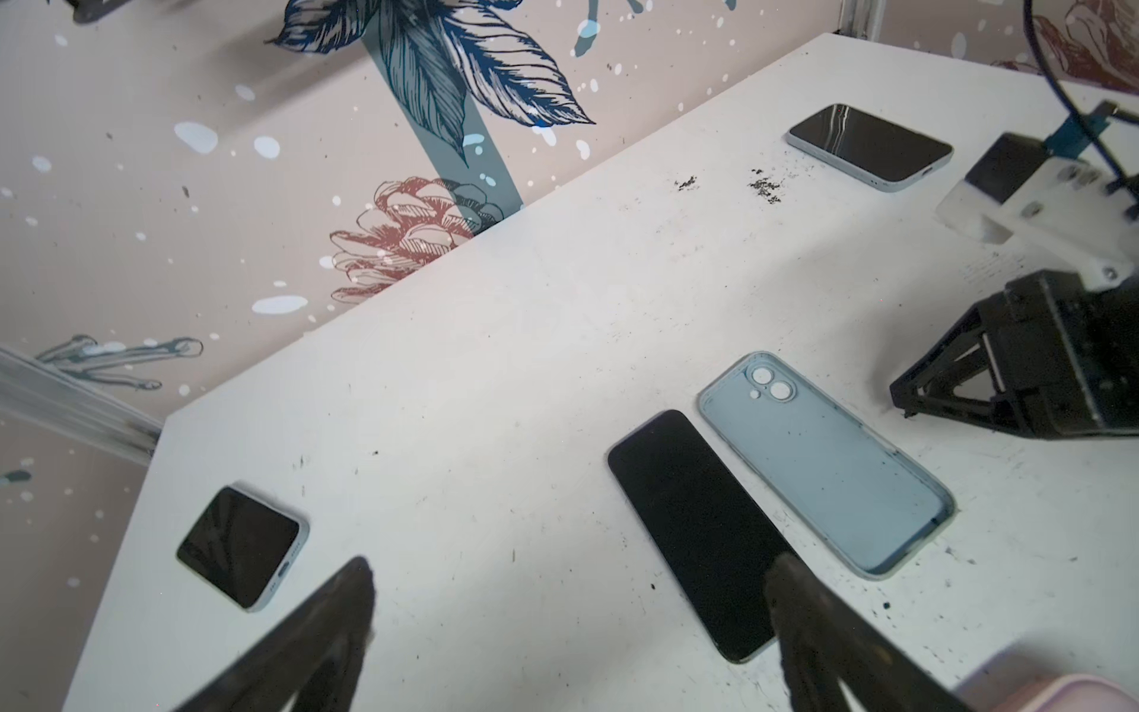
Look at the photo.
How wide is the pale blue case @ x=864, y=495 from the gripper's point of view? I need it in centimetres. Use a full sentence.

Measured across, the pale blue case @ x=864, y=495 comes to 7.7 cm.

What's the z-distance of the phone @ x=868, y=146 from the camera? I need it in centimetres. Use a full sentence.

The depth of the phone @ x=868, y=146 is 42.2 cm.

